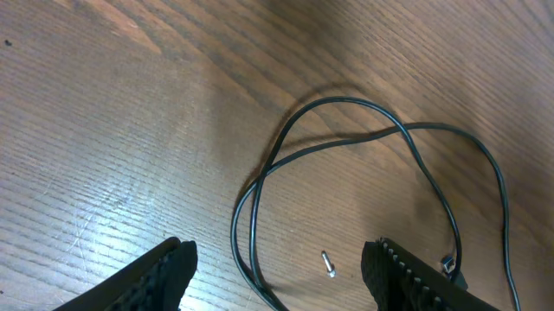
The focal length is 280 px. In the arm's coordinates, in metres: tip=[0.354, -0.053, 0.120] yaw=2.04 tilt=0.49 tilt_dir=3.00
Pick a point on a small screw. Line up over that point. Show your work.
Small screw: at (331, 272)
Where the gripper would land: (229, 188)
Error right in the picture ≈ 0.089 m
Error up in the picture ≈ -0.078 m
Picture right, in the arm's axes = (cos(yaw), sin(yaw)) = (cos(2.04), sin(2.04)) = (-0.452, 0.892)
Picture up, in the arm's axes = (-sin(yaw), cos(yaw)) = (-0.892, -0.452)
Move = error right × picture right + error up × picture up = 0.089 × (-0.452, 0.892) + (-0.078) × (-0.892, -0.452) = (0.029, 0.115) m
Goal = tip + move = (0.354, -0.053) + (0.029, 0.115) = (0.383, 0.062) m
Length of the move = √(0.029² + 0.115²) = 0.119 m
Lined up before moving (within 0.02 m)? 0.119 ≥ 0.02, so no
